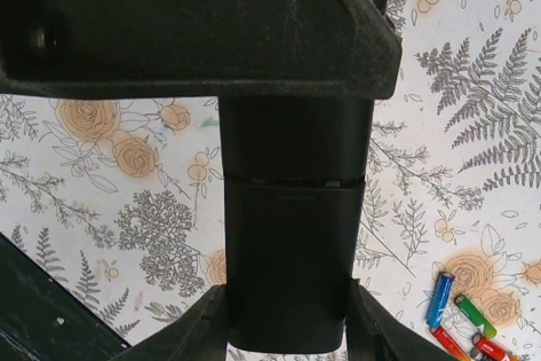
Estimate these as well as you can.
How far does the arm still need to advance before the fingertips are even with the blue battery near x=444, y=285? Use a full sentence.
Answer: The remaining forward travel before the fingers are even with the blue battery near x=444, y=285 is 4.1 inches.
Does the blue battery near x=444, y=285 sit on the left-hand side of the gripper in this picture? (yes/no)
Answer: No.
